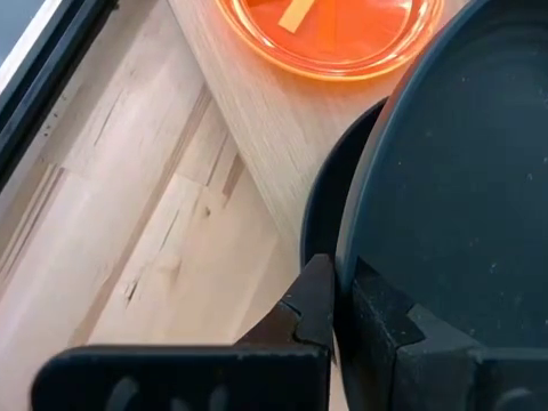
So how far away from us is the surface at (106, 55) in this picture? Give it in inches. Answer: 11.2 in
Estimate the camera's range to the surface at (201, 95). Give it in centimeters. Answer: 28.4 cm
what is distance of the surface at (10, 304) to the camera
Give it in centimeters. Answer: 25.7 cm
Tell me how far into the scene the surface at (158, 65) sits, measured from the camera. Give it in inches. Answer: 11.2 in
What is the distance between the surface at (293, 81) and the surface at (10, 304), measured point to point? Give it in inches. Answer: 9.3 in
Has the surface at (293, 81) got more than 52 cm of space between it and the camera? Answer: nope
